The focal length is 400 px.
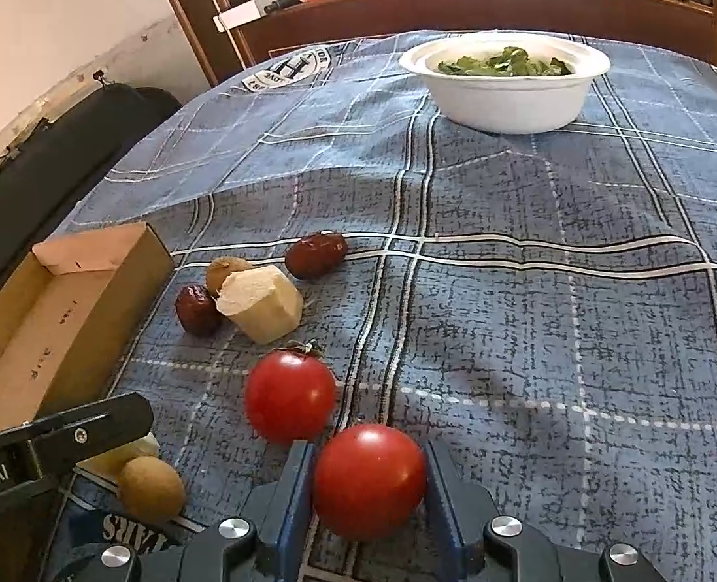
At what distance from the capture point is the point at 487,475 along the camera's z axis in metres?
0.112

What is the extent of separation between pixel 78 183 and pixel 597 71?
125.3cm

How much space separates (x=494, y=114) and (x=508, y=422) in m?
0.196

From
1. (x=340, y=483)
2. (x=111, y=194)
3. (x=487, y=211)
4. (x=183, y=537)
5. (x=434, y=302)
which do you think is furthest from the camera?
(x=111, y=194)

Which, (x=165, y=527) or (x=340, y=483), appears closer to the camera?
(x=340, y=483)

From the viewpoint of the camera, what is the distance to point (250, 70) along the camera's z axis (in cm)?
60.1

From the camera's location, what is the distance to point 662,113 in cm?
24.6

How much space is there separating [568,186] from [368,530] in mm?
187

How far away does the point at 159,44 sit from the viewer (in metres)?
1.224

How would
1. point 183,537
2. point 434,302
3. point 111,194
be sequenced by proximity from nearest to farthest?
point 183,537 < point 434,302 < point 111,194

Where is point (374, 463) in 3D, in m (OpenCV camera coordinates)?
(0.004, 0.045, 0.098)

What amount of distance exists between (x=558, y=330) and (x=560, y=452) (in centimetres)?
5.0

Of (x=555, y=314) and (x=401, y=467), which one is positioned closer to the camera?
(x=401, y=467)

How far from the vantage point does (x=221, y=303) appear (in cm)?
17.2

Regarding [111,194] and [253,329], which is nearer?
[253,329]

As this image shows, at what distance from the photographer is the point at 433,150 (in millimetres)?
246

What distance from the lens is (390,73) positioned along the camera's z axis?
1.333 feet

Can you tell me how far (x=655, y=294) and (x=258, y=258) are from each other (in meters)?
0.203

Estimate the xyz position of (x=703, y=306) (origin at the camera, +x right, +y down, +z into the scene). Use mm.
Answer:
(145, 0, 123)

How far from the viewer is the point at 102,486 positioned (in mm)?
146

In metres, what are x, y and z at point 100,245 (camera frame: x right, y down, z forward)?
(-0.194, -0.041, 0.260)

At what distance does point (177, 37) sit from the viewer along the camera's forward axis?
49.82 inches

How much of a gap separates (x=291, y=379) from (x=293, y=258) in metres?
0.079
